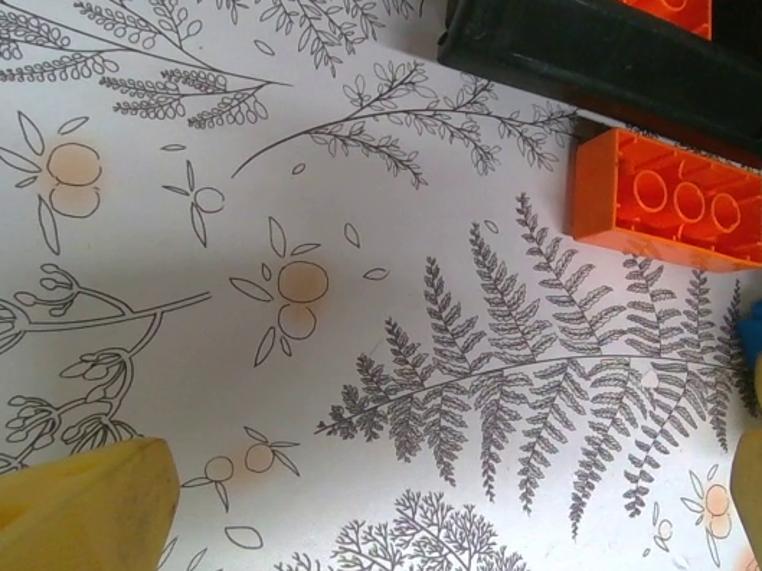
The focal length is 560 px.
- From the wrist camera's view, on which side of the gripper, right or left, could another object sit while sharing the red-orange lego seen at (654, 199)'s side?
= right
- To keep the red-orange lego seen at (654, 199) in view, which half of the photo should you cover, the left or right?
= left
